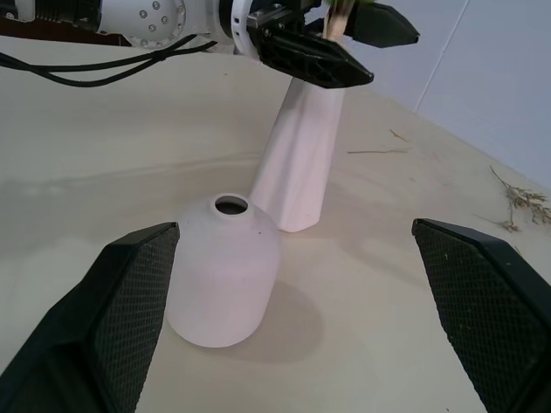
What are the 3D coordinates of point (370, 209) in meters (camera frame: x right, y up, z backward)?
(0.113, -0.003, -0.413)

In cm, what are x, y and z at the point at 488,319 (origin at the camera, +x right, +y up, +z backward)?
(4.3, -2.3, -7.0)

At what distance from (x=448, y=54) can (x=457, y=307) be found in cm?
77.8

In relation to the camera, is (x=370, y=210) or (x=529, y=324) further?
(x=370, y=210)

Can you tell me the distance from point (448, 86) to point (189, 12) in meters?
0.64

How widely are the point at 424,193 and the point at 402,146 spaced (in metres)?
0.15

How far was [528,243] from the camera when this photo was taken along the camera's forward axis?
1.409 ft

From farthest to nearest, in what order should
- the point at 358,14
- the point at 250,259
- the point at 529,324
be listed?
the point at 358,14, the point at 250,259, the point at 529,324

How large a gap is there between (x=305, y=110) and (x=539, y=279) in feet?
0.78

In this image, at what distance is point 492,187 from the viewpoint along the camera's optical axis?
0.54 meters

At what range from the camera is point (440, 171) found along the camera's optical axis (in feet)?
1.79

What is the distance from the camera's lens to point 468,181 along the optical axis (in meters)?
0.54

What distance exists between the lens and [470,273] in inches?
2.96

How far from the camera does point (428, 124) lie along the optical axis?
73.8 cm

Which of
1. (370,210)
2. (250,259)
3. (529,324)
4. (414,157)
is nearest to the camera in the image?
(529,324)

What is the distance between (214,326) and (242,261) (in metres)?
0.05

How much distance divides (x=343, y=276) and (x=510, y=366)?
25.5 cm

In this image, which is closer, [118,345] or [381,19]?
[118,345]

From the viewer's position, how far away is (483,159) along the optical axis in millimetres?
636

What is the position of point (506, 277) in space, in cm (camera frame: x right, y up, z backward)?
(4.4, -1.4, -6.6)

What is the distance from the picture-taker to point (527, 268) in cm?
6.8

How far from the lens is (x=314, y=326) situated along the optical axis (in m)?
0.27

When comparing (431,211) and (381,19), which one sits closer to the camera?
(381,19)
